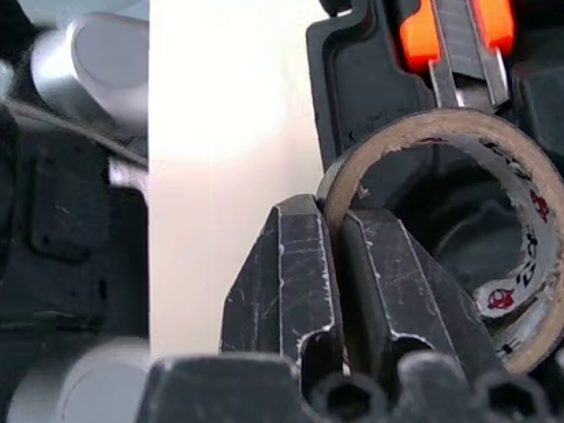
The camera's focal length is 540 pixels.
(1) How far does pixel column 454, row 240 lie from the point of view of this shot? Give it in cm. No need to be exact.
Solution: 11
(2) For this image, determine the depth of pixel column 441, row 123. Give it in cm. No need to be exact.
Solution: 9
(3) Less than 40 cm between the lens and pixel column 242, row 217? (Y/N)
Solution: Y
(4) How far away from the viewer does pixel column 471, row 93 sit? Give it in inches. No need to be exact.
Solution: 5
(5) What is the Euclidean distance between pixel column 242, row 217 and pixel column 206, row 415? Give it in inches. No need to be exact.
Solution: 4
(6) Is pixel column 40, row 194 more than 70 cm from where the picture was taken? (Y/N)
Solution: N
